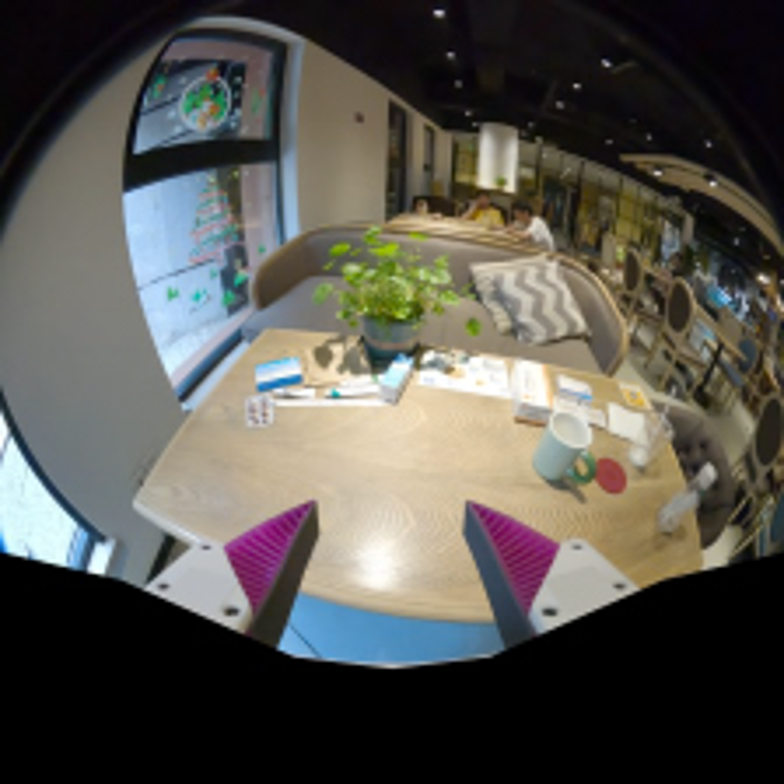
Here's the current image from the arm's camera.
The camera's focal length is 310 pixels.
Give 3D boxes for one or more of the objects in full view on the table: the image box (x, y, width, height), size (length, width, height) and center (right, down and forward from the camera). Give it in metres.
- light blue mug: [532, 413, 63, 70], [0.120, 0.105, 0.097], [0.303, 0.108, 0.462] m

